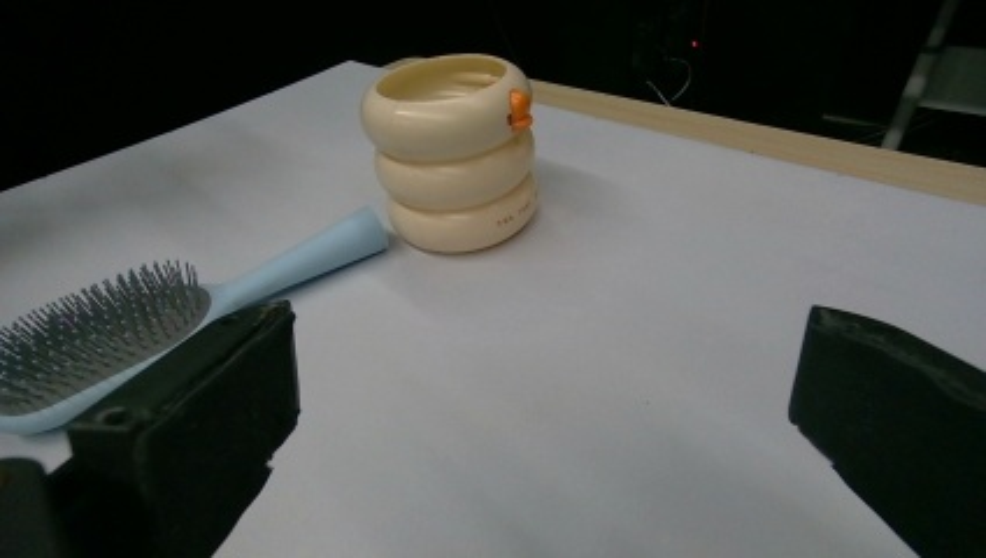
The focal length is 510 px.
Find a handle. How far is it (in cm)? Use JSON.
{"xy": [349, 240], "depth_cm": 31.8}
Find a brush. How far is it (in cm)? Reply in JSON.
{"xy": [87, 340], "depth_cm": 27.2}
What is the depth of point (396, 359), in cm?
26.5
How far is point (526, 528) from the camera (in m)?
0.190
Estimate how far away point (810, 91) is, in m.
1.283
